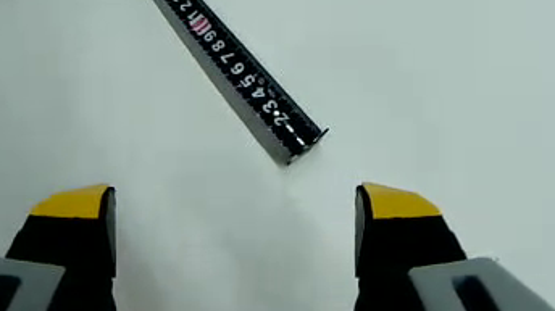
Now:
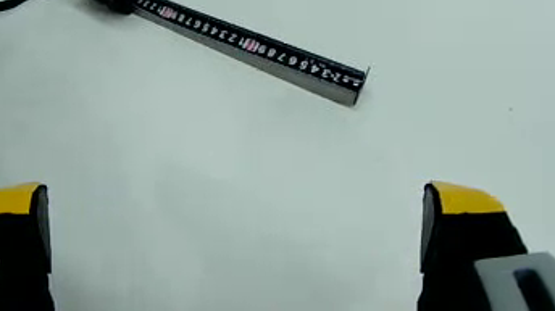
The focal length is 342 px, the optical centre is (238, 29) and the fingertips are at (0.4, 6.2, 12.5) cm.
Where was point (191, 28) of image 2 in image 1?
out of view
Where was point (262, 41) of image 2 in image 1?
[214, 24]
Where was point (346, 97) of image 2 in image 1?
[279, 153]
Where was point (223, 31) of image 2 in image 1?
out of view
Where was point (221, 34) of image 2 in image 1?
out of view
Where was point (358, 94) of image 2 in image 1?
[297, 157]
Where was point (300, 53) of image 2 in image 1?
[252, 63]
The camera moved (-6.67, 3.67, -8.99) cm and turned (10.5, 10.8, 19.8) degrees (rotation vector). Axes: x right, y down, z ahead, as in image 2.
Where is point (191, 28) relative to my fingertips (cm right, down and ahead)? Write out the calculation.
Same point in image 1: out of view, so can't triangulate
Depth ≈ 31.9 cm
Right of the camera = (x − centre x) × depth / focal length = (191 − 238) × 31.9 / 342 = -4.4 cm
Down from the camera = (y − centre y) × depth / focal length = (28 − 29) × 31.9 / 342 = -0.1 cm
Offset = (right, down, depth) − fingertips = (-4.4, -0.1, 31.9) − (0.4, 6.2, 12.5) = (-4.8, -6.3, 19.4) cm
Between the fingers? no
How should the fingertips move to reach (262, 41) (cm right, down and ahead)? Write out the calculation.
Same point in image 1: (214, 24)
Lens distortion: small
Without the rotation = (214, 24) rotated by (-10.5, -10.8, -19.8) degrees = (159, 107)
Shift in x = 159 − 262 = -103 px
Pixels from centre = 159 − 238 = -79 px
Depth = (focal length × move right − pixels from centre × move ahead) / shift = (342 × (-6.67) − (-79) × (-8.99)) / (-103) = (-2281.14 − 710.21) / (-103) = -2991.35 / (-103) = 29.0 cm
Right of the camera = (x − centre x) × depth / focal length = (262 − 238) × 29.0 / 342 = 2.0 cm
Down from the camera = (y − centre y) × depth / focal length = (41 − 29) × 29.0 / 342 = 1.0 cm
Offset = (right, down, depth) − fingertips = (2.0, 1.0, 29.0) − (0.4, 6.2, 12.5) = (1.6, -5.2, 16.5) cm
Between the fingers? no
